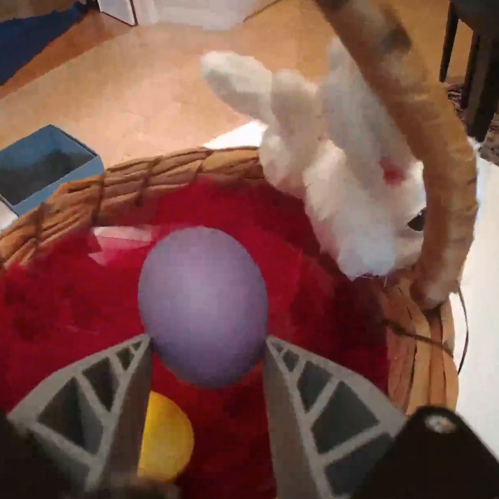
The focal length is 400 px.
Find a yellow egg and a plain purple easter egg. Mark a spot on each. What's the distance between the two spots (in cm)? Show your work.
Yellow egg: at (164, 444), depth ≈ 13.0 cm
Plain purple easter egg: at (203, 307), depth ≈ 11.7 cm
Gap across the image ≈ 5.1 cm
Depth gap = 13.0 − 11.7 = 1.3 cm
Total distance = √(gap across the image² + depth gap²) = √(5.1² + 1.3²) = 5.3 cm
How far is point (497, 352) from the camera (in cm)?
25.3
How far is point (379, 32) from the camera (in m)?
0.075
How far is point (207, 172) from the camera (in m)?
0.236
